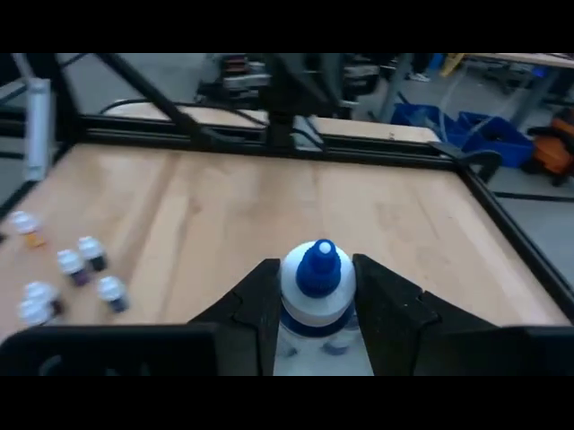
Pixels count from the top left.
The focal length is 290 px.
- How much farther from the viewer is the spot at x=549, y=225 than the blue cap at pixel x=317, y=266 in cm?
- 173 cm
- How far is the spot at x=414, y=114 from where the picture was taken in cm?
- 247 cm
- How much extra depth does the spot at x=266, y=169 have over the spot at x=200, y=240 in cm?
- 13 cm
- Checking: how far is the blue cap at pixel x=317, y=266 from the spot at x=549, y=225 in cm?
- 238 cm
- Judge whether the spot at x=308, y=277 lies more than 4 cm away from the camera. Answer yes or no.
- yes
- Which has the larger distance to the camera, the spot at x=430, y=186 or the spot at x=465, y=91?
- the spot at x=465, y=91
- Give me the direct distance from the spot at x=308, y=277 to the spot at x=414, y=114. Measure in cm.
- 276 cm
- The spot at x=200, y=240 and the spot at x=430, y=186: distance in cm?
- 42 cm
